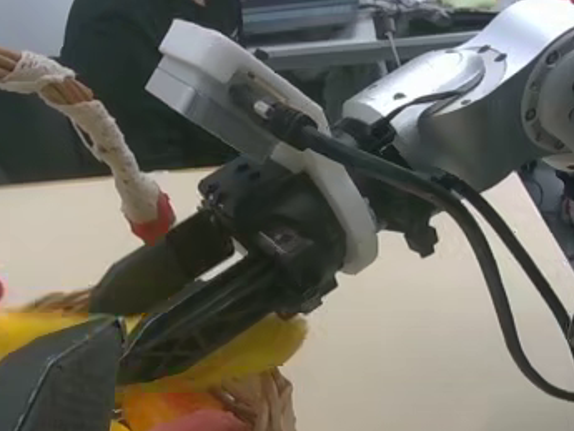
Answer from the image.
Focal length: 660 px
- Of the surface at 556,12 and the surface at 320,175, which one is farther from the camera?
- the surface at 556,12
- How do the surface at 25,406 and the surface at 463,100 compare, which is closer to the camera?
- the surface at 25,406
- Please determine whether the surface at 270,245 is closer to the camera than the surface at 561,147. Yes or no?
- yes
